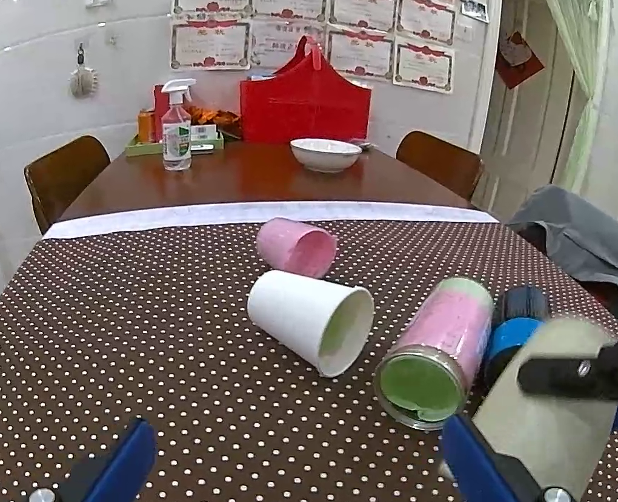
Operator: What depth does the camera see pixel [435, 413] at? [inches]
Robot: 9.5 in
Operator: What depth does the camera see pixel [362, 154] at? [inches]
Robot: 43.6 in
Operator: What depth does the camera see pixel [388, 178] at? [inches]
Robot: 34.5 in
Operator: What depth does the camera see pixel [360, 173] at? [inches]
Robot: 34.6 in
